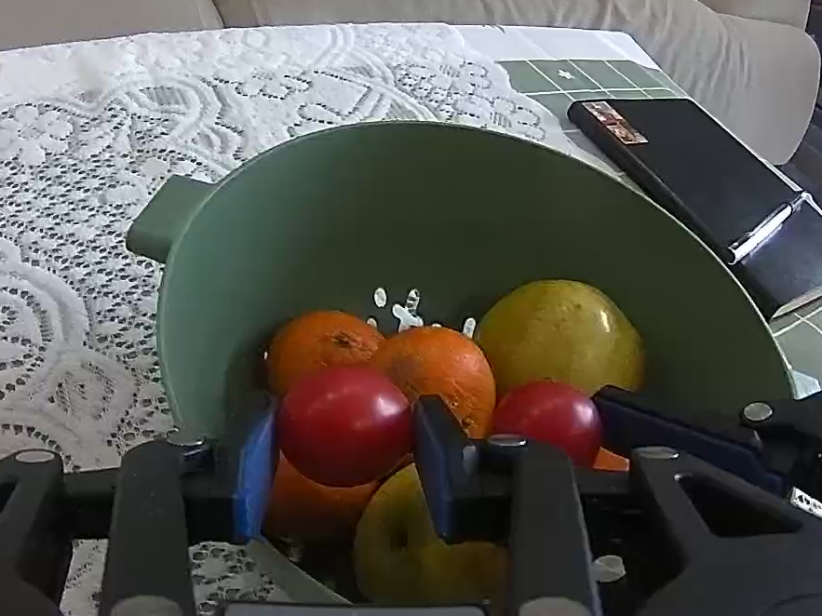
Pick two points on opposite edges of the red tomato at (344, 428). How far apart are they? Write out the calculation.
Actual span ≈ 2.6 cm
Edges: (341, 366), (347, 487)
Span in pixels = √((347 − 341)² + (487 − 366)²) = 121 px
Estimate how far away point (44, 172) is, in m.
0.325
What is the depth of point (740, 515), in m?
0.076
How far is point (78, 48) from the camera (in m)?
0.421
